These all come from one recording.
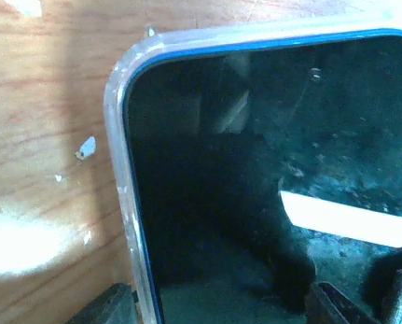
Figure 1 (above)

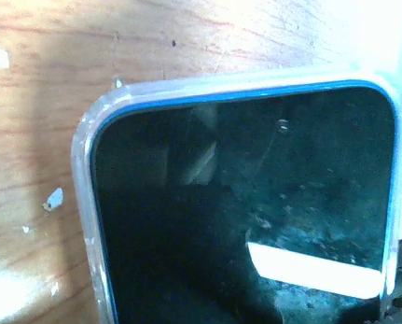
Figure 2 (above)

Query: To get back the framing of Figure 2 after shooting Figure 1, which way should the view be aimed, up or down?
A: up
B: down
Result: A
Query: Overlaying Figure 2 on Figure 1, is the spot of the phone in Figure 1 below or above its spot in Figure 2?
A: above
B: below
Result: A
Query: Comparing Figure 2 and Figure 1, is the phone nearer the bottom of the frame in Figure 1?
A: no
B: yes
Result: A
